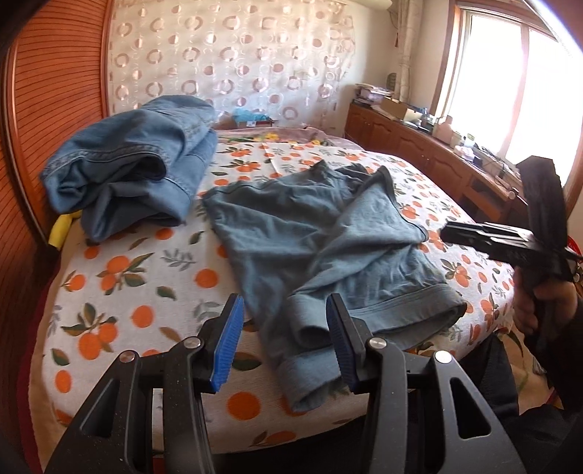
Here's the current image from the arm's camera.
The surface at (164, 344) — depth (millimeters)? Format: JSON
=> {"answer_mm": 126}
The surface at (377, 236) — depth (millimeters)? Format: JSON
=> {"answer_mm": 203}
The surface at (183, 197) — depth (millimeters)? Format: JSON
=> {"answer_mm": 212}
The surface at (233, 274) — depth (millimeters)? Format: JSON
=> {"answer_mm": 184}
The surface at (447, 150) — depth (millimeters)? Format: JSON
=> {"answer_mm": 1128}
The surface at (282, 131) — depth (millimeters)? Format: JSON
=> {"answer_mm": 1284}
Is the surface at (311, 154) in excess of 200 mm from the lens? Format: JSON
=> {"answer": true}
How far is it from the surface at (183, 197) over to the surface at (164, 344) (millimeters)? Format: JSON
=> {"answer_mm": 145}
